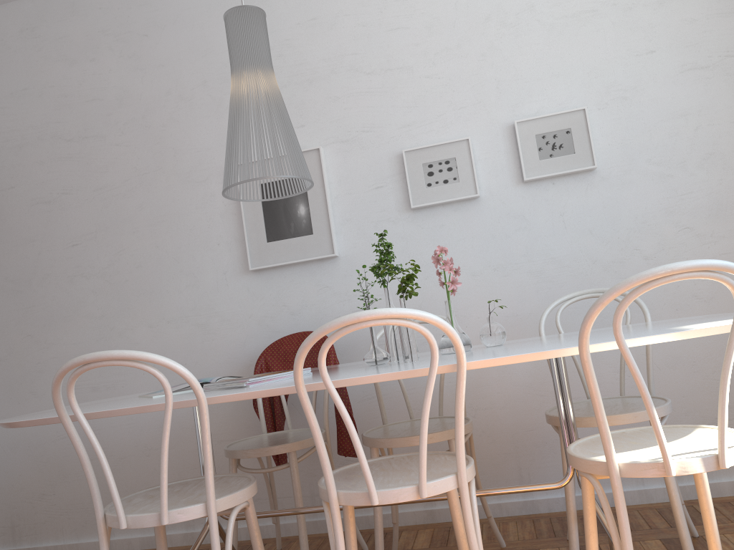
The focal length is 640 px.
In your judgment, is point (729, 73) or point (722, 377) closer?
point (722, 377)

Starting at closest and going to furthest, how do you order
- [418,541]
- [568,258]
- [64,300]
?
[418,541], [568,258], [64,300]

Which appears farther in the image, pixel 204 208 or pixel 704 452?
pixel 204 208

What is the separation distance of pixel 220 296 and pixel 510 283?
4.53 ft

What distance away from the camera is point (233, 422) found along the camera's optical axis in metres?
3.05

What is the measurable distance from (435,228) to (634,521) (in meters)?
1.46

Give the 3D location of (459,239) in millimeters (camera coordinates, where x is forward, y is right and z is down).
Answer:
(2886, 421, -212)

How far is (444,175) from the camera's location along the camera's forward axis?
2.87 meters

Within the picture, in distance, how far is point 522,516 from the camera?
2.74 m

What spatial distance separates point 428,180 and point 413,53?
0.62 metres

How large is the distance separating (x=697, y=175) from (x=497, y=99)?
2.99ft

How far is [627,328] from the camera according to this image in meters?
1.94

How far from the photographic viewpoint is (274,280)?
3.04 metres

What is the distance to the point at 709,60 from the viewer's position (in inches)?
107

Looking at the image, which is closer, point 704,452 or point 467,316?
point 704,452

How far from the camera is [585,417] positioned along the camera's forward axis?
1.98 m

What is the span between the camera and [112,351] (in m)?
1.46

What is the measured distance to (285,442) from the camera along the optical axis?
7.93ft

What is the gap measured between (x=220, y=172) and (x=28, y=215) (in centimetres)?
108

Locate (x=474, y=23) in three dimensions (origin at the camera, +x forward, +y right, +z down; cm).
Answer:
(292, 49, -121)

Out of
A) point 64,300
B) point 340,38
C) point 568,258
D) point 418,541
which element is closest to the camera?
point 418,541

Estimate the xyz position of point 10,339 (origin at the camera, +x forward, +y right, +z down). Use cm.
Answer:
(330, -185, 28)

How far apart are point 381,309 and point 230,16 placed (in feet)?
4.01
